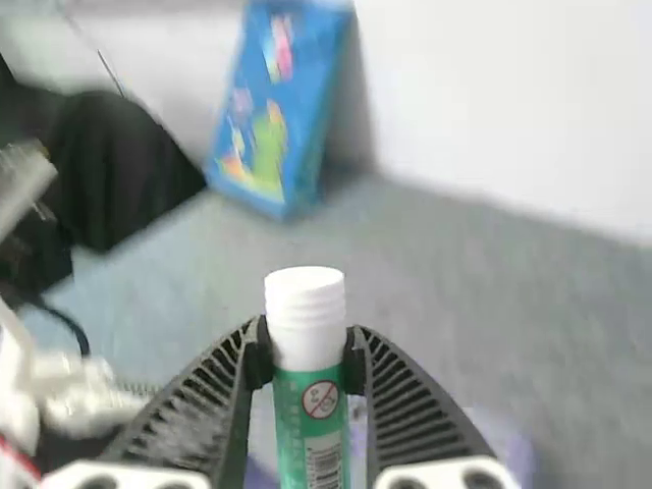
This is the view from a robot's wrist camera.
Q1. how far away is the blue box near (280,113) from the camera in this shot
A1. 692 mm.

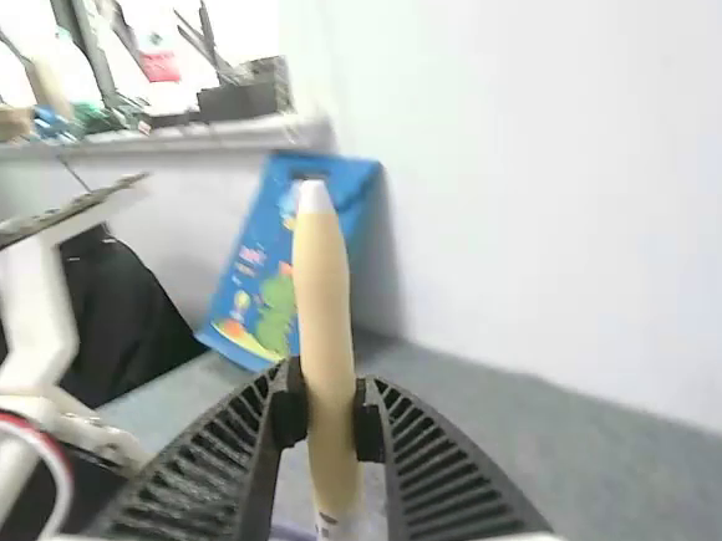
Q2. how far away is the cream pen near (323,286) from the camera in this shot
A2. 113 mm.

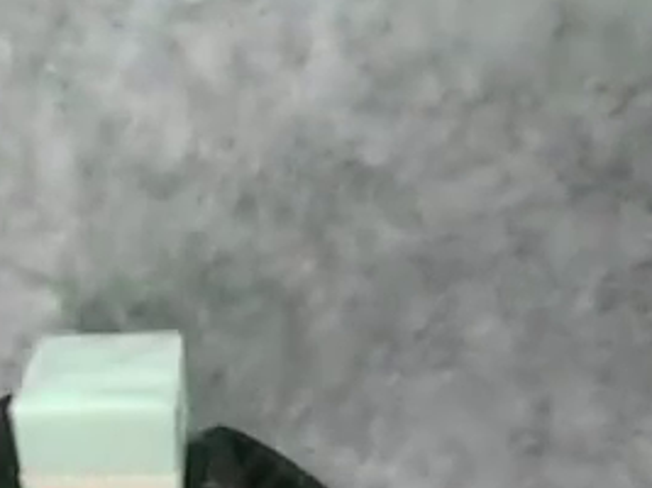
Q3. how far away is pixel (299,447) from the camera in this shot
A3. 136 mm.

